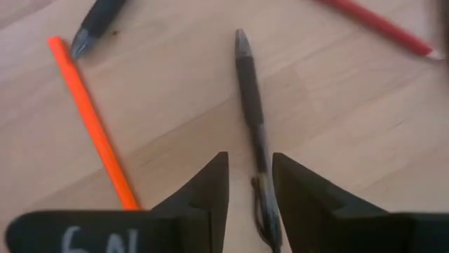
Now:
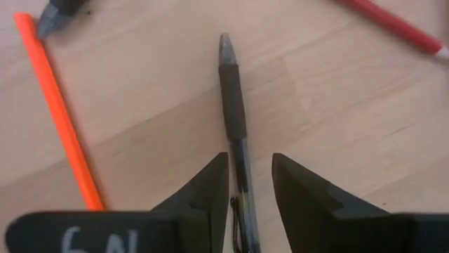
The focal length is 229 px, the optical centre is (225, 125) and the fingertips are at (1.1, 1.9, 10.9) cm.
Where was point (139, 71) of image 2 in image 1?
[165, 84]
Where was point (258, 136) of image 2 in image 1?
[276, 136]
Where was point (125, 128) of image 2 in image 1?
[155, 138]
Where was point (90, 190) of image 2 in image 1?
[127, 196]
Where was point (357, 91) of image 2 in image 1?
[361, 92]
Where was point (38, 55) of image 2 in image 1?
[71, 76]
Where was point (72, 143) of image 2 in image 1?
[108, 154]
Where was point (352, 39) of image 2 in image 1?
[356, 45]
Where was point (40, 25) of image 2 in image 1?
[73, 47]
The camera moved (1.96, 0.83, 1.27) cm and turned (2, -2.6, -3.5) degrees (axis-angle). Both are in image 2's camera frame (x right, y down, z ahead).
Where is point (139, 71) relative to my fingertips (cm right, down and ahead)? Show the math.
Match in image 1: (165, 84)
Lens distortion: small
Corrected for the turn = (165, 84) rotated by (-2, 2.6, 3.5) degrees = (179, 89)
Disparity in x = 179 - 139 = 40 px
Pixels from centre = 179 - 225 = -46 px
Depth = (focal length * move right - pixels from centre * move ahead) / disparity = (229 * 1.96 - (-46) * 1.27) / 40 = (448.84 - (-58.42)) / 40 = 507.26 / 40 = 12.7 cm
Right of the camera = (x - centre x) * depth / focal length = (139 - 225) * 12.7 / 229 = -4.8 cm
Down from the camera = (y - centre y) * depth / focal length = (71 - 125) * 12.7 / 229 = -3.0 cm
From the fingertips = (right, down, depth) - fingertips = (-4.8, -3.0, 12.7) - (1.1, 1.9, 10.9) = (-5.9, -4.9, 1.8) cm
Between the fingers? no
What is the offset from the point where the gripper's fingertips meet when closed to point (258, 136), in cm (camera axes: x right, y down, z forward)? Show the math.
Match in image 1: (276, 136)
Lens distortion: small
Corrected for the turn = (276, 136) rotated by (-2, 2.6, 3.5) degrees = (286, 148)
Disparity in x = 286 - 258 = 28 px
Pixels from centre = 286 - 225 = 61 px
Depth = (focal length * move right - pixels from centre * move ahead) / disparity = (229 * 1.96 - 61 * 1.27) / 28 = (448.84 - 77.47) / 28 = 371.37 / 28 = 13.3 cm
Right of the camera = (x - centre x) * depth / focal length = (258 - 225) * 13.3 / 229 = 1.9 cm
Down from the camera = (y - centre y) * depth / focal length = (136 - 125) * 13.3 / 229 = 0.6 cm
From the fingertips = (right, down, depth) - fingertips = (1.9, 0.6, 13.3) - (1.1, 1.9, 10.9) = (0.8, -1.3, 2.4) cm
Between the fingers? no
